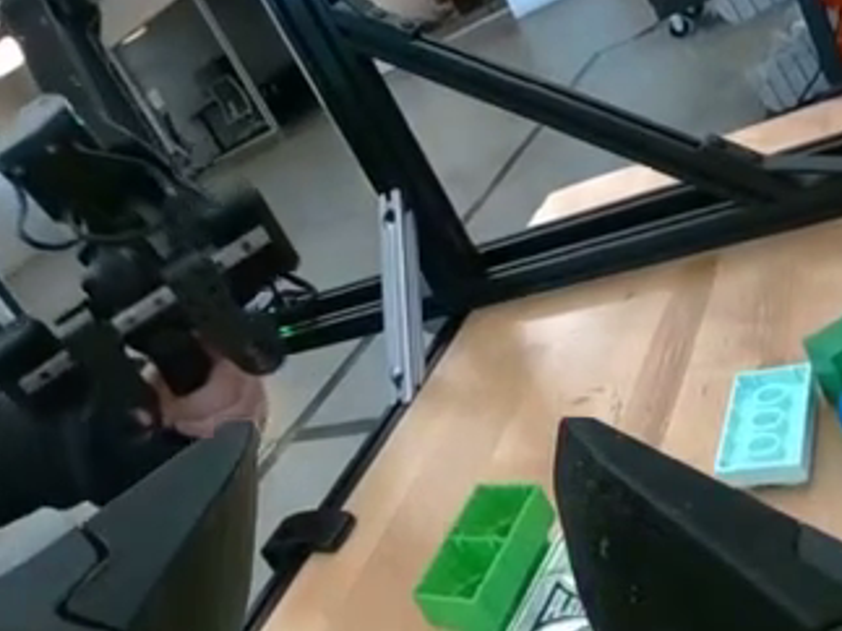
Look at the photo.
Tell me which way, left or right, the TCP should go for the green brick seen at (835, 350).
[A] right [B] left
A
So how far away from us is the green brick seen at (835, 350) in this picture?
[A] 0.33 meters [B] 0.69 meters
A
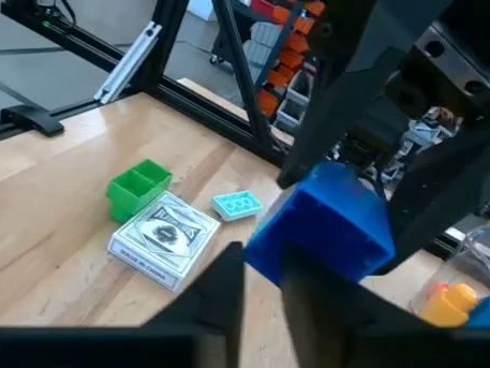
So how far away from us is the small blue brick seen at (236, 205) in this picture?
[A] 0.39 meters [B] 0.21 meters
A
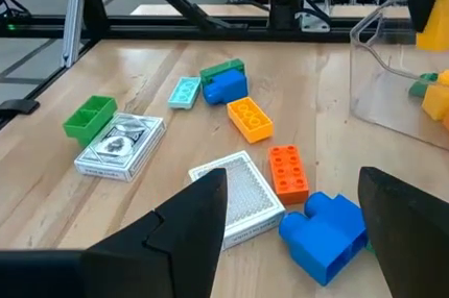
So how far away from us is the orange brick seen at (289, 177) in this picture?
[A] 0.34 meters [B] 0.10 meters [C] 0.18 meters
A
